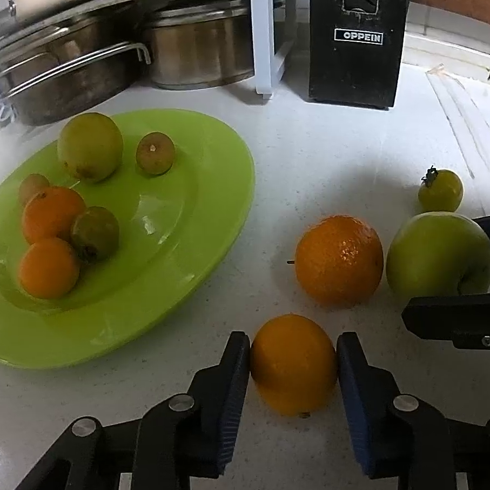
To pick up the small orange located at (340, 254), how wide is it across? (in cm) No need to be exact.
4 centimeters
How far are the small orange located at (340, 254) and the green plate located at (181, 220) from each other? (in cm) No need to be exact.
10 centimeters
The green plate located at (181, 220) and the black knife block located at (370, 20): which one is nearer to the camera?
the green plate
